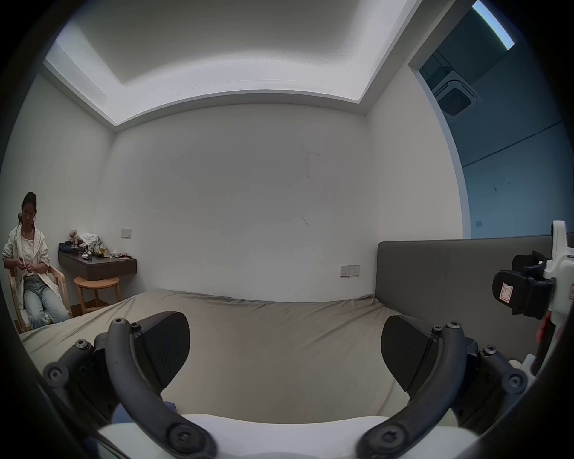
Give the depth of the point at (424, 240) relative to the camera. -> The depth is 32.1in.
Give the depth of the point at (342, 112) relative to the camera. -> The depth is 57.8in.
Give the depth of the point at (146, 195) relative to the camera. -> The depth is 50.7in.
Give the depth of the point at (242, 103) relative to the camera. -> The depth is 55.3in.
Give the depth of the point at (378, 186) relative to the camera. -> The depth is 55.4in.
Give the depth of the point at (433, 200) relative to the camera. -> The depth is 30.3in.
